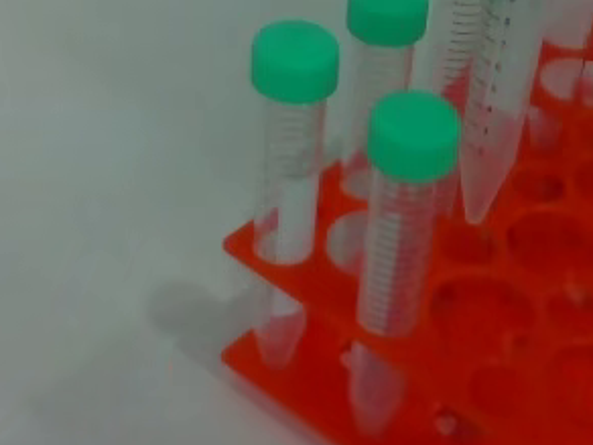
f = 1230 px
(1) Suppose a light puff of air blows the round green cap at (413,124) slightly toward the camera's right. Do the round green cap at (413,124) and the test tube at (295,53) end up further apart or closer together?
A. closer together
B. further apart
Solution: B
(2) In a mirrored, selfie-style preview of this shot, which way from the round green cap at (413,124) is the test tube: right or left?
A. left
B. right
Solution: B
